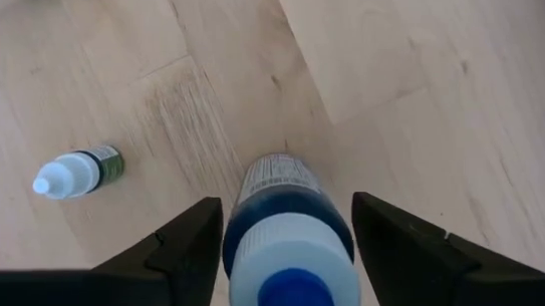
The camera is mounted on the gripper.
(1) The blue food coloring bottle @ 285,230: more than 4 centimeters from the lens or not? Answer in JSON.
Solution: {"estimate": true}
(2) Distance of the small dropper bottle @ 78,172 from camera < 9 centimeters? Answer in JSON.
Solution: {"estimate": false}
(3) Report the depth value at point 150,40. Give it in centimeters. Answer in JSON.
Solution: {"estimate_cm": 15}
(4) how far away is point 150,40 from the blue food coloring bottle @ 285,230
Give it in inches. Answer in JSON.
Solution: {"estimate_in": 5}
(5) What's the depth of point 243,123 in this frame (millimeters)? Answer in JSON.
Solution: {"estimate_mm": 161}
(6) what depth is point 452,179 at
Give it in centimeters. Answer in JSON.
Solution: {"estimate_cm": 17}
